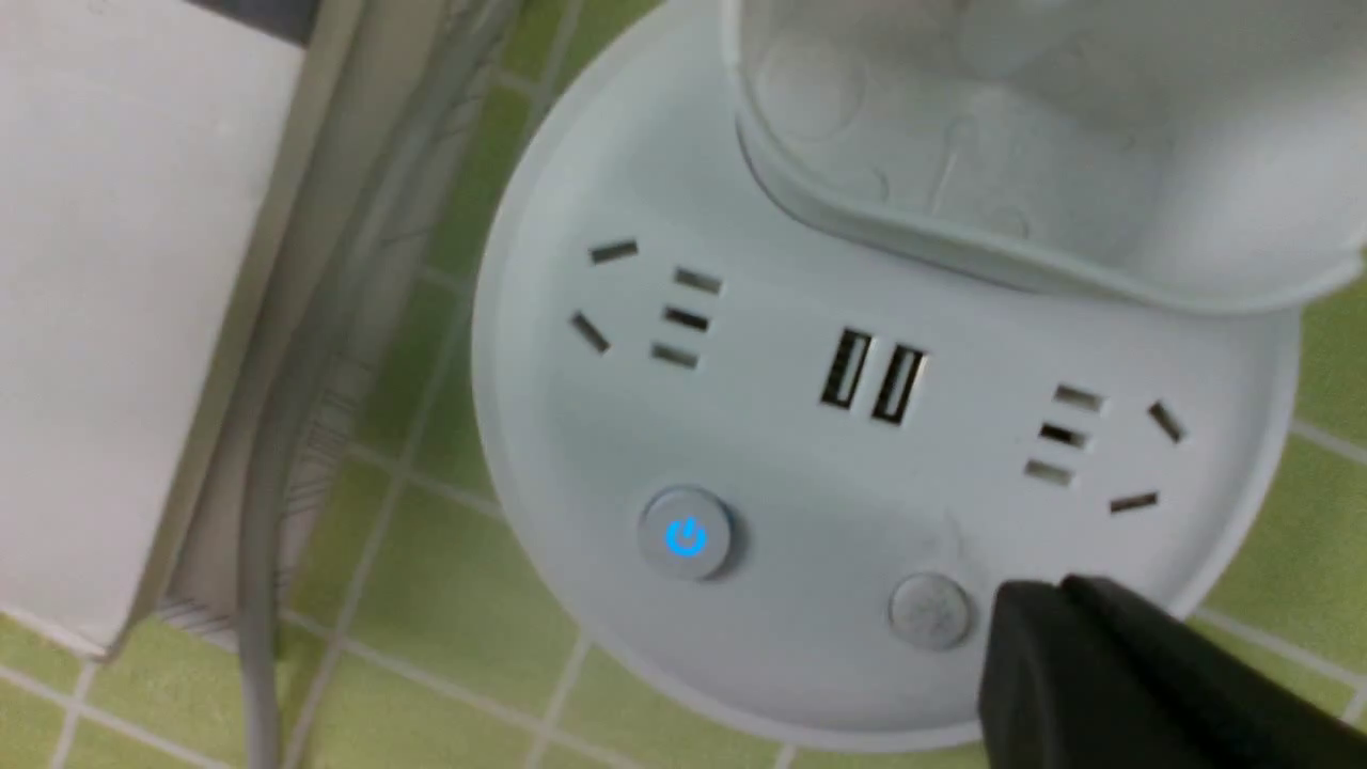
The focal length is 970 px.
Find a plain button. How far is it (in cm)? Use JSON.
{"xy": [928, 611], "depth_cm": 16.0}
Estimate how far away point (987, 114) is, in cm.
14.9
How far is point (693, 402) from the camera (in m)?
0.16
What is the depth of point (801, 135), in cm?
15.0
